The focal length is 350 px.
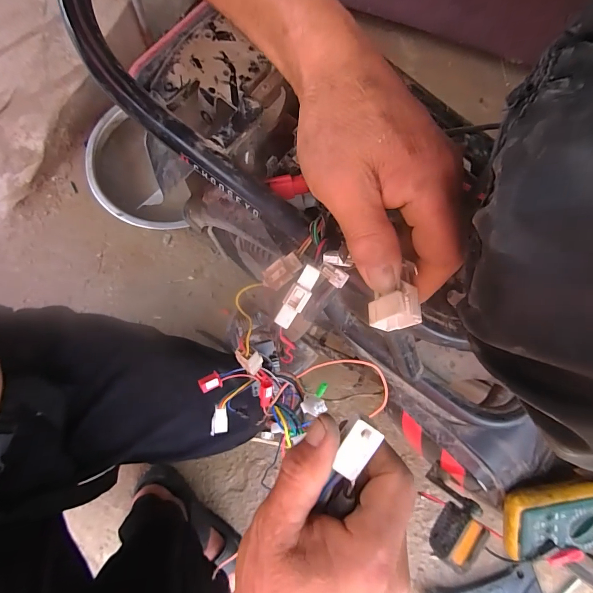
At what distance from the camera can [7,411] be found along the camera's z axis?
38.9cm

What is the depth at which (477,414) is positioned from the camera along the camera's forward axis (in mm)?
315

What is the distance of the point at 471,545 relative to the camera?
0.375 metres

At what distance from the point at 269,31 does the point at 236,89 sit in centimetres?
8.2

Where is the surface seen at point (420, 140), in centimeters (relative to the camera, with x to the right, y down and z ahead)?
(5.6, -7.0, 15.7)

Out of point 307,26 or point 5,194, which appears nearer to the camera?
point 307,26

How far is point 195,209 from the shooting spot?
522 millimetres

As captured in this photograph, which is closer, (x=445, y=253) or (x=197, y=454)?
(x=445, y=253)

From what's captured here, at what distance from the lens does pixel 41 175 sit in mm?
897

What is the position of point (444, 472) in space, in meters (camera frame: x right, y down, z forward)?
(0.208, 0.247, 0.490)

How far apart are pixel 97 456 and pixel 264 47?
53.6 cm

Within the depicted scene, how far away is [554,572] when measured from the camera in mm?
683

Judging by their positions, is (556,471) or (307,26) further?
(556,471)

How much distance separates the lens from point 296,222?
0.787ft

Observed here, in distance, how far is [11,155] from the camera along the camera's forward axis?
88.3 cm

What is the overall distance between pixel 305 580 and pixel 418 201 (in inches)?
7.20

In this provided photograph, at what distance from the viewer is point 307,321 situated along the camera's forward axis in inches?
9.51

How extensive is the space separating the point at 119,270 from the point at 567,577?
114.6cm

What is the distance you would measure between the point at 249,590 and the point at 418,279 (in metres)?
0.178

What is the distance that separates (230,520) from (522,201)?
2.587 feet

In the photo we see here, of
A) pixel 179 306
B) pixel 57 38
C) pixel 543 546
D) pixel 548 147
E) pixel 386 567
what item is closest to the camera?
pixel 548 147

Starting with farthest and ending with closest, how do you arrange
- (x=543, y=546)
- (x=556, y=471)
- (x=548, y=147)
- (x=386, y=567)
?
(x=556, y=471)
(x=543, y=546)
(x=386, y=567)
(x=548, y=147)

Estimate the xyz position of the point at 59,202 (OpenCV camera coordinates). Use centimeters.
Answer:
(-61.1, -24.2, 90.2)
